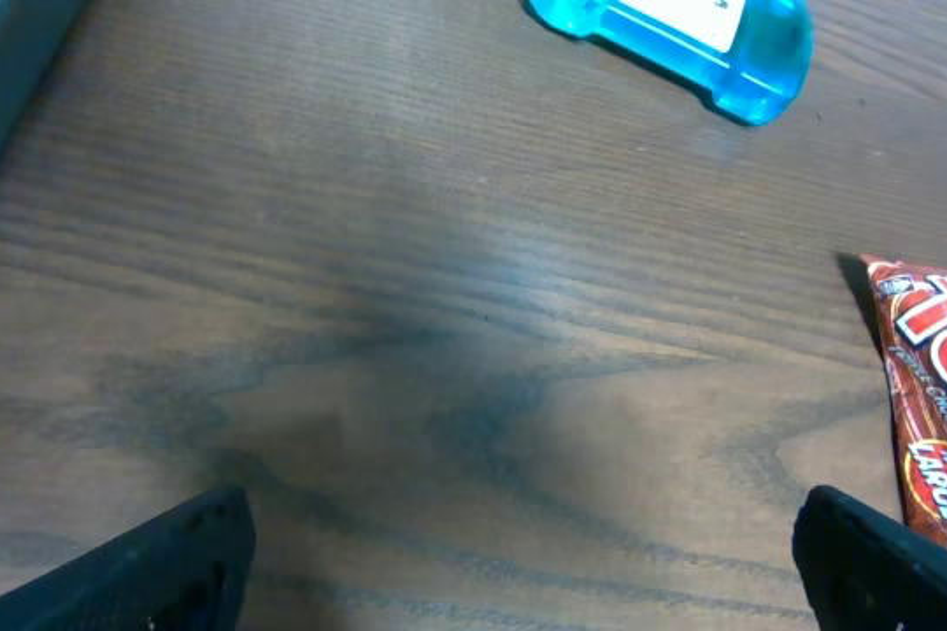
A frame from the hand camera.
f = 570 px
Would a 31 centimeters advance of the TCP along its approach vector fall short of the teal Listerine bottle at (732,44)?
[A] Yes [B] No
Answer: B
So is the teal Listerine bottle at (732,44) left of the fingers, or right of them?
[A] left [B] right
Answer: B
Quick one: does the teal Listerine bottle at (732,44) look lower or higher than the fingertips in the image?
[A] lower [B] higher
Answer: B
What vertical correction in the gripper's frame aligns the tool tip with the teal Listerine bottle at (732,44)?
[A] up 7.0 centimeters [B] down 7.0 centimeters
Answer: A
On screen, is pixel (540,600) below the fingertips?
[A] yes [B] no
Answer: A
